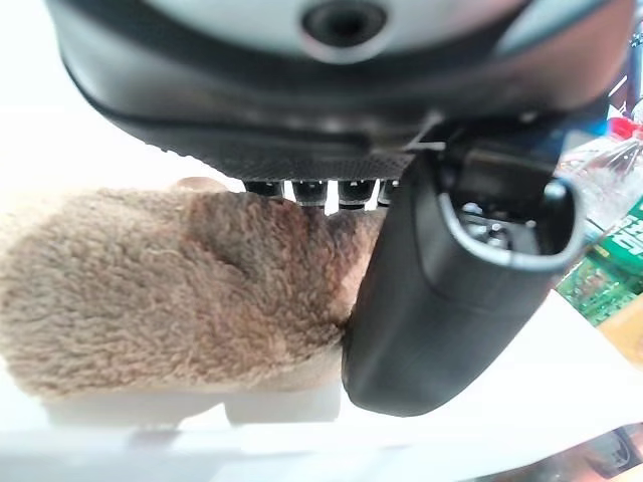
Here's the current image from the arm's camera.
What depth does the camera see the surface at (291,428) at? Roughly is fine.
11 cm.
What depth does the camera see the surface at (346,458) at? Roughly is fine.
11 cm.
What depth does the camera see the surface at (185,410) at? Roughly is fine.
10 cm.
What depth does the camera see the surface at (229,202) at? Roughly is fine.
8 cm.
What depth does the camera see the surface at (334,428) at? Roughly is fine.
11 cm.
